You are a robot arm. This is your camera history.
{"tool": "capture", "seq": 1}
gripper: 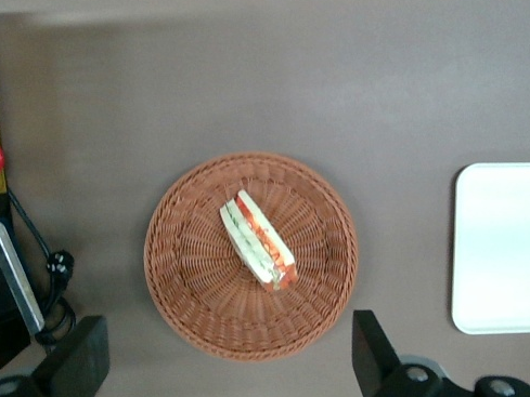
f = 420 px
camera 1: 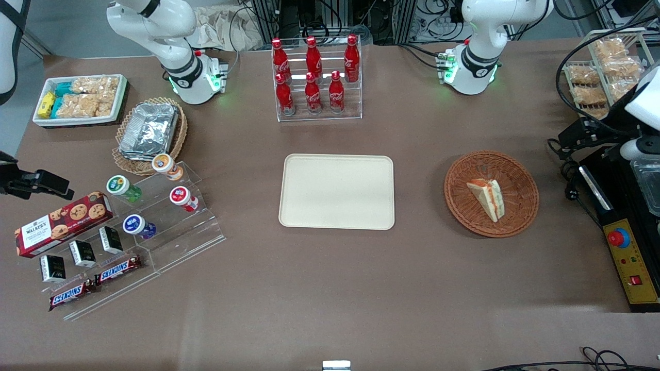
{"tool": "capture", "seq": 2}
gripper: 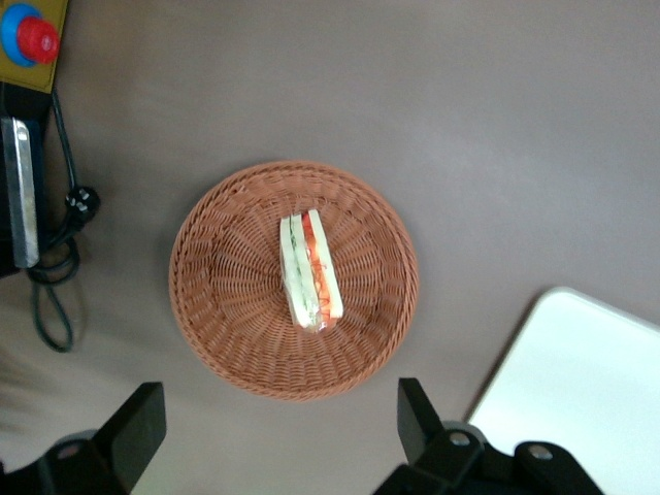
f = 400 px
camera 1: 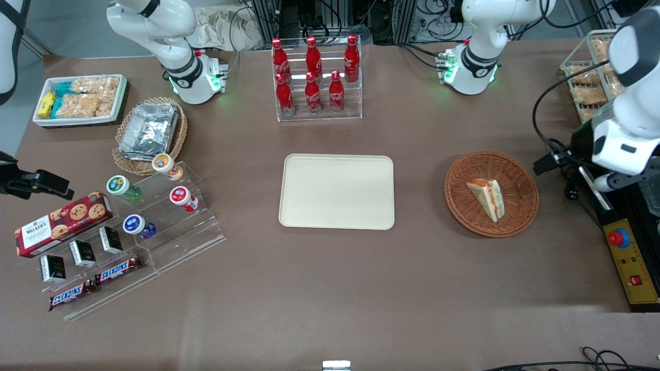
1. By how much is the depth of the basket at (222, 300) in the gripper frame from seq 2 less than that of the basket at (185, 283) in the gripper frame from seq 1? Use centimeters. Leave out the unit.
10
